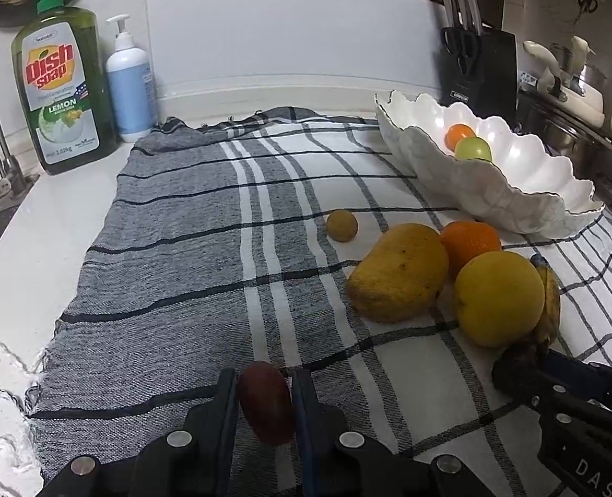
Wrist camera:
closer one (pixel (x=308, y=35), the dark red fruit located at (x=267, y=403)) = dark red fruit located at (x=267, y=403)
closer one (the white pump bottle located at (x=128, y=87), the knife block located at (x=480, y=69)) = white pump bottle
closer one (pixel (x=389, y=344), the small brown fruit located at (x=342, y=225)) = pixel (x=389, y=344)
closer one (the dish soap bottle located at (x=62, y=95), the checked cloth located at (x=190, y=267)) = checked cloth
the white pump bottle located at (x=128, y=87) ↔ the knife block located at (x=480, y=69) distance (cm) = 54.5
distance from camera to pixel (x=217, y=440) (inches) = 2.6
